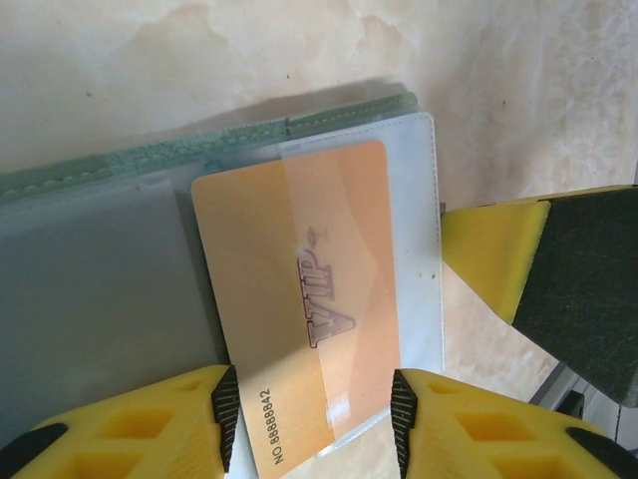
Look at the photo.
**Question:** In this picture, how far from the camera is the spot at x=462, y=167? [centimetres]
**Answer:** 16.9 centimetres

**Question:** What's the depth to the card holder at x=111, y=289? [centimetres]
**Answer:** 8.1 centimetres

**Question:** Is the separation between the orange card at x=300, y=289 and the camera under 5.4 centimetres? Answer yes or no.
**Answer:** No

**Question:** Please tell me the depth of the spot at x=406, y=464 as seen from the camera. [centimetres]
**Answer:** 8.5 centimetres

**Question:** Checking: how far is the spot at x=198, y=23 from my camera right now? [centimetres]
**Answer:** 8.7 centimetres

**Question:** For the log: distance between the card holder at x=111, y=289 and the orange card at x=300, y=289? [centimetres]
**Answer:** 4.4 centimetres

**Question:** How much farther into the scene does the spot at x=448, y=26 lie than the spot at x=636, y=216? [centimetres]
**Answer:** 5.1 centimetres

